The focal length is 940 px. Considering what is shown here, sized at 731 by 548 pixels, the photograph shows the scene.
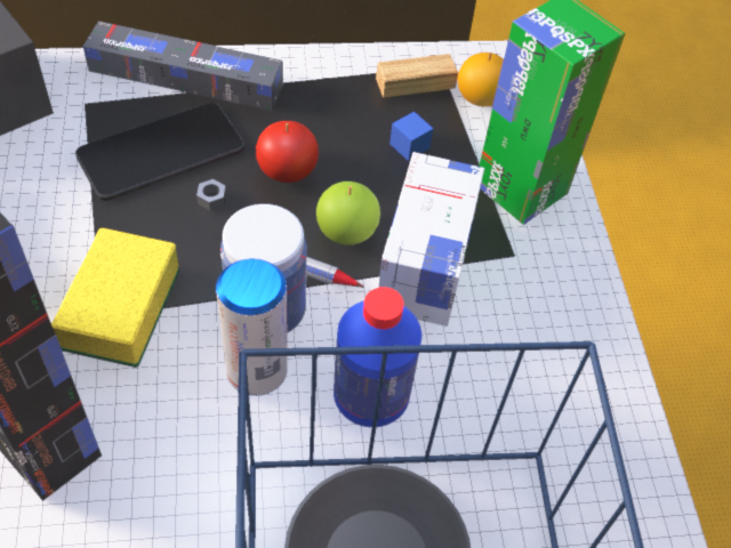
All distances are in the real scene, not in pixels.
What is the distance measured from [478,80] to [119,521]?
56.8 cm

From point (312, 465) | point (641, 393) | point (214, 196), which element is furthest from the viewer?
point (214, 196)

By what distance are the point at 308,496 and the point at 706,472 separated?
957 mm

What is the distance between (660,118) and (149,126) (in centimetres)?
129.8

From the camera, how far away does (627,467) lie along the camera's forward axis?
79.3 centimetres

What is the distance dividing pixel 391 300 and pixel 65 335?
28.7 cm

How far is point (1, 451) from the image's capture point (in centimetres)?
75.6

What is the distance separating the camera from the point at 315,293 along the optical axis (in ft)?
2.880

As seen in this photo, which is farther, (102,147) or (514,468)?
(102,147)

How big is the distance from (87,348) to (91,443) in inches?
3.80

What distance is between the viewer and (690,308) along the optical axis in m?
1.669

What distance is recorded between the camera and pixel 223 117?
990 mm

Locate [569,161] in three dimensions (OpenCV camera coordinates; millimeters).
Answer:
(197, -109, 908)

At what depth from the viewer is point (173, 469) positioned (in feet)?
2.519

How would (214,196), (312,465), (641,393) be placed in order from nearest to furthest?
(312,465) → (641,393) → (214,196)

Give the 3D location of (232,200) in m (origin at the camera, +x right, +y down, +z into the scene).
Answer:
(-0.132, -0.073, 0.935)

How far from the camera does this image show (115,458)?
2.529ft

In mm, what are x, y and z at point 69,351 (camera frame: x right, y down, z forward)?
(-256, 67, 819)

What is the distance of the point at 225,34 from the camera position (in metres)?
1.491

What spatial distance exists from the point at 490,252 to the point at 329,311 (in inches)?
6.75

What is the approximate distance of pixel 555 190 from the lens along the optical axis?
0.934 m

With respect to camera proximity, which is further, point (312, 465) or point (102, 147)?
point (102, 147)

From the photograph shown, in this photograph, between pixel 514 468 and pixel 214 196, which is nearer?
pixel 514 468
